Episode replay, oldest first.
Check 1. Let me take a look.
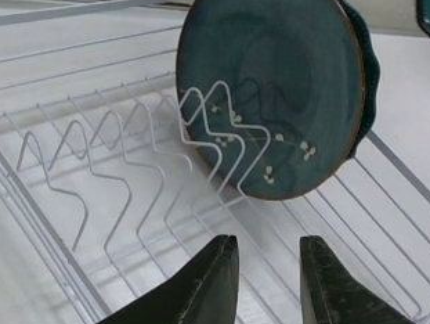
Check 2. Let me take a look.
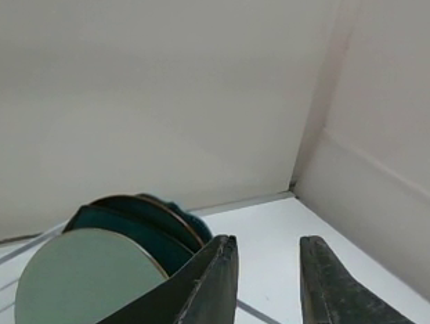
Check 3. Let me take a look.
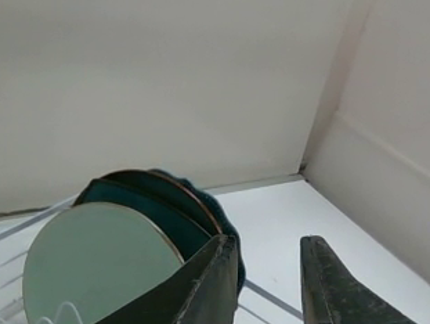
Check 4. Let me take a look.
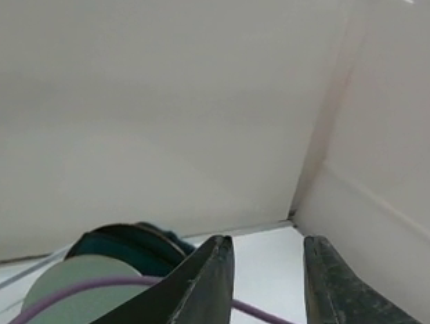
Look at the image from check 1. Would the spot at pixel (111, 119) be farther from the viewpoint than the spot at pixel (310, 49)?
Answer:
Yes.
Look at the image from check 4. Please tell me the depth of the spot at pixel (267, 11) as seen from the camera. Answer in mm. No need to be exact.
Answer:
898 millimeters.
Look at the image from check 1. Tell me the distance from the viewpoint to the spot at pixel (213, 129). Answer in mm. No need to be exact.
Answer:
538 millimeters.
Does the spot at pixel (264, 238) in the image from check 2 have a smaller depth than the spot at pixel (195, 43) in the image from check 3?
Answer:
No.
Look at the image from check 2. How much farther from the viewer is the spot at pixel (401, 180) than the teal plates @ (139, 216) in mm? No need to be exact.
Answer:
444 millimeters.
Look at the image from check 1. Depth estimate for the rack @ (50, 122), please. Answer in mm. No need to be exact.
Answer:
540 millimeters.
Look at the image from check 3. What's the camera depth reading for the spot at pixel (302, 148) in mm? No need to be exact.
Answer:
1138 millimeters.
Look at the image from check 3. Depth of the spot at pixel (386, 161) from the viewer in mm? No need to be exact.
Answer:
1031 millimeters.
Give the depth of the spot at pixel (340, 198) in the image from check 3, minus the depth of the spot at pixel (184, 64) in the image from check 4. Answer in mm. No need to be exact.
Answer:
268 millimeters.
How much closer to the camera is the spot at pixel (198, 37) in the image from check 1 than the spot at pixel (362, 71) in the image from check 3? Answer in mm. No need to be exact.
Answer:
520 millimeters.
